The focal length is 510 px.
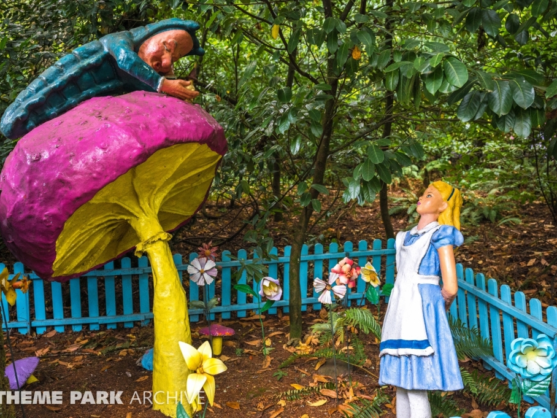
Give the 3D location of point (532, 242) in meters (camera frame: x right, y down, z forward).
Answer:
(3.28, 0.43, 6.53)

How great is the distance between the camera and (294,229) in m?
5.12

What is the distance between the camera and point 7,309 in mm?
4848

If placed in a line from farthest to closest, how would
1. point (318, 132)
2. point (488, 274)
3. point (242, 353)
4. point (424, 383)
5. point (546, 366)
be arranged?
point (488, 274) → point (242, 353) → point (318, 132) → point (424, 383) → point (546, 366)

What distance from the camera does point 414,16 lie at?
3.44 m

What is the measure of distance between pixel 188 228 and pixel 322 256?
2021mm

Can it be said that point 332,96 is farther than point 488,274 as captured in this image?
No

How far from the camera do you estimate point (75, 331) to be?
474cm

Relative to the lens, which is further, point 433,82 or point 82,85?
point 82,85

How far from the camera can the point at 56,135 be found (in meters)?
2.57

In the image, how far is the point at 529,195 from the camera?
760cm

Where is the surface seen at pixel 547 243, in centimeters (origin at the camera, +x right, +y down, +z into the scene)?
(337, 44, 632)

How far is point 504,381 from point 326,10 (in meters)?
2.97

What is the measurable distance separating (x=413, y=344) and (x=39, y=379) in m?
2.63

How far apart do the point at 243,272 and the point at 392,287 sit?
1.60 metres

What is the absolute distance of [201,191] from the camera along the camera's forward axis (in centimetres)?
365

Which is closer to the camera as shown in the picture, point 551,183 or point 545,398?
point 545,398

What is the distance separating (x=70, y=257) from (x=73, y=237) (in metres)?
0.23

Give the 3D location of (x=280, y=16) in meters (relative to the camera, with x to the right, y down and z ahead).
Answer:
(0.01, -1.30, 3.41)

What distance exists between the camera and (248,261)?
478cm

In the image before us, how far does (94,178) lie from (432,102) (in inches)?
69.5

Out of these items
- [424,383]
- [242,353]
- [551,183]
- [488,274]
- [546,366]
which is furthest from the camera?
[551,183]

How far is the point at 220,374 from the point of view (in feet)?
12.2
